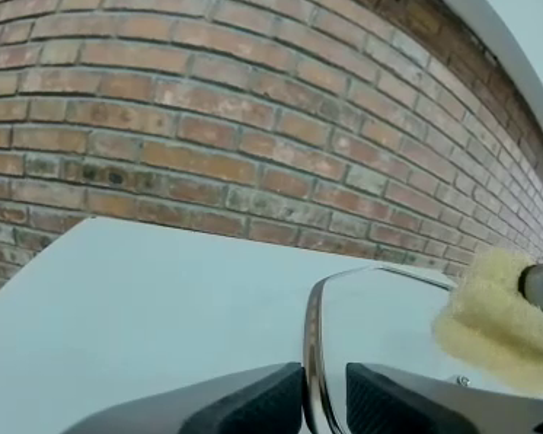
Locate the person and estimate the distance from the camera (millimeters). not found
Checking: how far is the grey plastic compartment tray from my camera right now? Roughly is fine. grey plastic compartment tray not found
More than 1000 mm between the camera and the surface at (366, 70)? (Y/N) N
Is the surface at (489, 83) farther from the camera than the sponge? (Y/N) Y
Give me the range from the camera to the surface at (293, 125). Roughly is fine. ~442 mm
